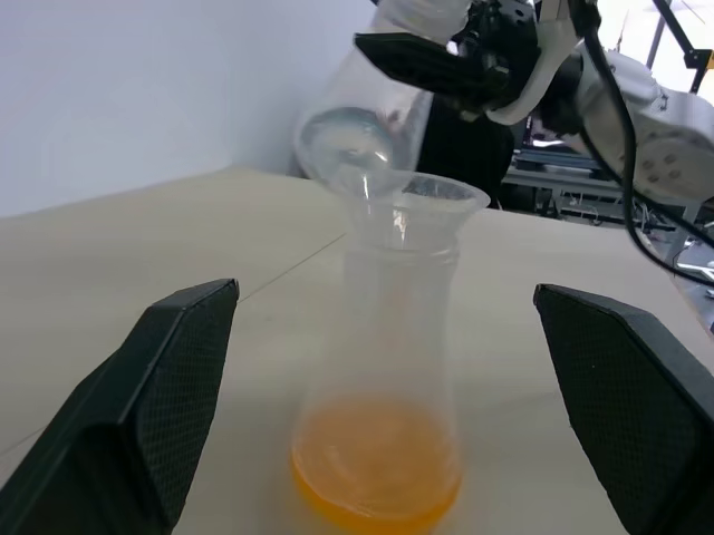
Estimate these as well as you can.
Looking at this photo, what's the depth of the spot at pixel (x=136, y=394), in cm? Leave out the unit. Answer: 5.8
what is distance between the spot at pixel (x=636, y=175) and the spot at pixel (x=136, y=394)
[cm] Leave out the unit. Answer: 30.9
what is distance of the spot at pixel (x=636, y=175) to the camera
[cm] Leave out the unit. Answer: 27.5
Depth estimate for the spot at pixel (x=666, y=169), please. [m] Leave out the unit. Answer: 0.267
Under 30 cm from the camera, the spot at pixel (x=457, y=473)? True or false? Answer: True
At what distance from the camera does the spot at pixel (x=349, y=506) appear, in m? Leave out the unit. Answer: 0.197
